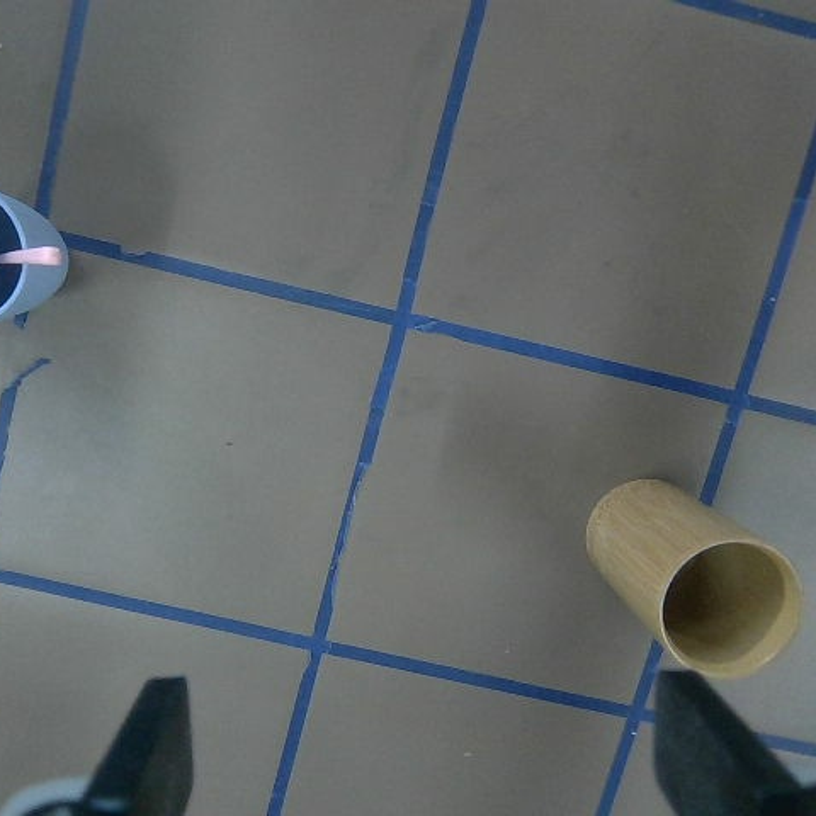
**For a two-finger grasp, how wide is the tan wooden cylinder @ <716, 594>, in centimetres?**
Just about 7.2 cm.

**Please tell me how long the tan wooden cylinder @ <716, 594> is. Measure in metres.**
It's 0.138 m long.

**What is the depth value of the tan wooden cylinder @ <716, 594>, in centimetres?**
Roughly 47.7 cm from the viewpoint.

